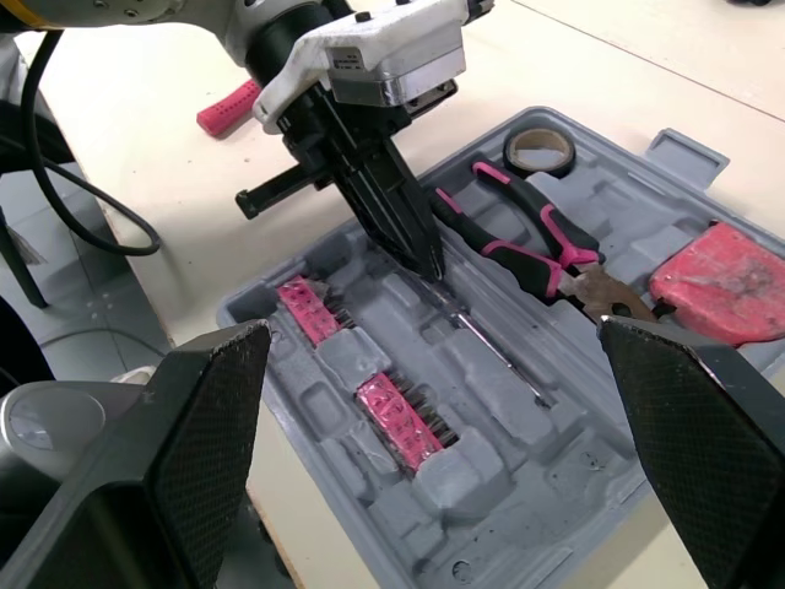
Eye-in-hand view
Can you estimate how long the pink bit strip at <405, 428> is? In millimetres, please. My estimate is 44 mm.
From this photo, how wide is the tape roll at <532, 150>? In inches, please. 2 in wide.
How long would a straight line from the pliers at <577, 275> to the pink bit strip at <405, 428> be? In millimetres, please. Roughly 120 mm.
